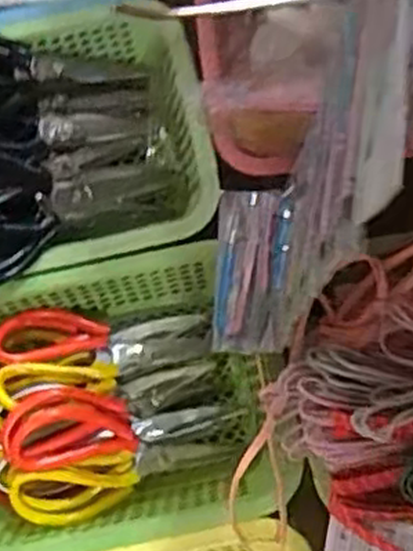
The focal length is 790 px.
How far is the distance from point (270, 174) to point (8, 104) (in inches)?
9.05

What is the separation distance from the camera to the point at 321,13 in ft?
2.103

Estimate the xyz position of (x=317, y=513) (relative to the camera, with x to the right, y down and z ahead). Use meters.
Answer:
(0.083, 0.179, 0.617)

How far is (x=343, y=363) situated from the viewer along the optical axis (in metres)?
0.593

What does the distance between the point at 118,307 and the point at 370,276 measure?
229 millimetres

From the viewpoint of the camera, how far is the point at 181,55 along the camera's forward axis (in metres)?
0.683

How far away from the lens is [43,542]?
63.0cm

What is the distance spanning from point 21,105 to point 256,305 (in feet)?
0.864

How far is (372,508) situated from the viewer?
588mm

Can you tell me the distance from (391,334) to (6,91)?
0.378 m

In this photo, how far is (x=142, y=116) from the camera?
0.722 m

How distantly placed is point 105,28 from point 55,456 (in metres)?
0.372

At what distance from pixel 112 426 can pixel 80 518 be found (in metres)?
0.079

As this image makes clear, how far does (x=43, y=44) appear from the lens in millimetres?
699

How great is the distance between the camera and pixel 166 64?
696 mm

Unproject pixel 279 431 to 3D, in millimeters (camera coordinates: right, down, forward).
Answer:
(57, 120, 627)

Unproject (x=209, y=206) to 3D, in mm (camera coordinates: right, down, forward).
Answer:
(2, -60, 673)

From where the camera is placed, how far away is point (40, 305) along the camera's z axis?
683 mm
